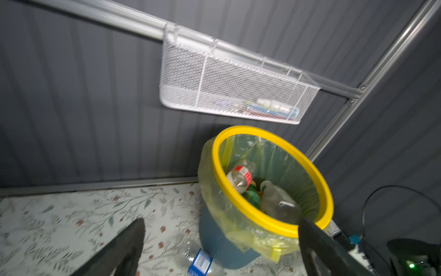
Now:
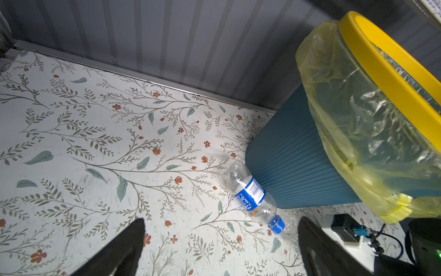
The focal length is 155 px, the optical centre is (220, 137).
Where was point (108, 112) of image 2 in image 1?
[72, 230]
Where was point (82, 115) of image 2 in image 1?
[47, 242]
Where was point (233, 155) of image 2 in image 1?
[188, 231]
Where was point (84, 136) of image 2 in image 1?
[48, 261]
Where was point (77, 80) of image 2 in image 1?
[45, 209]
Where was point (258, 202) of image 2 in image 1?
[205, 272]
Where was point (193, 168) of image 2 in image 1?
[151, 257]
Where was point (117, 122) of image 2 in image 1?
[79, 237]
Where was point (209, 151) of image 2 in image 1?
[165, 236]
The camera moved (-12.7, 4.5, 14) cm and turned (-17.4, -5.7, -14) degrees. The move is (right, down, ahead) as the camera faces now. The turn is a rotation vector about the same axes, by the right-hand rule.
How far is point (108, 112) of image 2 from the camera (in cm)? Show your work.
Match in image 1: (72, 230)
Lens distortion: small, but non-square pixels can throw off triangulation
Depth by eye ≈ 32.5 cm
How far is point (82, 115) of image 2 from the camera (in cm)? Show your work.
Match in image 1: (47, 242)
Lens distortion: small, but non-square pixels can throw off triangulation
Depth by eye ≈ 30.2 cm
